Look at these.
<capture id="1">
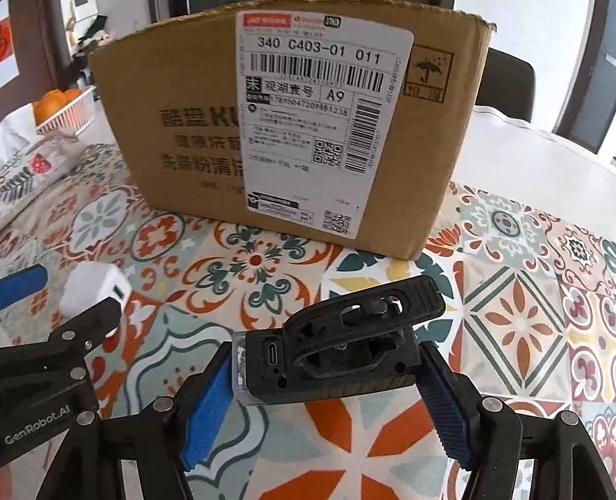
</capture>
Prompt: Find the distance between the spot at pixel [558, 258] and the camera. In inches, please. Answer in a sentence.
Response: The spot at pixel [558, 258] lies at roughly 7.4 in from the camera.

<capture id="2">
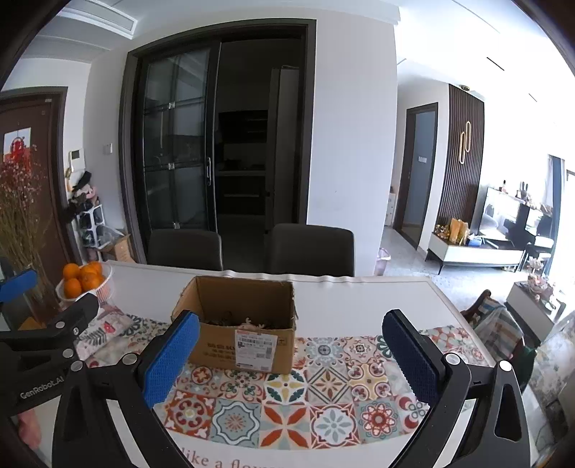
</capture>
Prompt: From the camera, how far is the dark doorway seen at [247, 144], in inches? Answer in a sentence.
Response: Along the camera's viewing axis, the dark doorway seen at [247, 144] is 128.3 in out.

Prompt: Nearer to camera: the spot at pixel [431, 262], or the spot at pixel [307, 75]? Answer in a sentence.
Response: Depth-wise, of the spot at pixel [431, 262] and the spot at pixel [307, 75], the nearer is the spot at pixel [307, 75].

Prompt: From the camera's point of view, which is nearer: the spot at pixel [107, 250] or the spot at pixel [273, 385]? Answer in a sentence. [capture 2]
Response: Between the spot at pixel [273, 385] and the spot at pixel [107, 250], the nearer to the camera turns out to be the spot at pixel [273, 385].

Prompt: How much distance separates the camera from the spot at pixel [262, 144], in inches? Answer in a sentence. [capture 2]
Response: The z-distance from the camera to the spot at pixel [262, 144] is 128.1 in.

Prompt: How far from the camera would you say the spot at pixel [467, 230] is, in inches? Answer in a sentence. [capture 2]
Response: From the lens, the spot at pixel [467, 230] is about 80.8 in away.

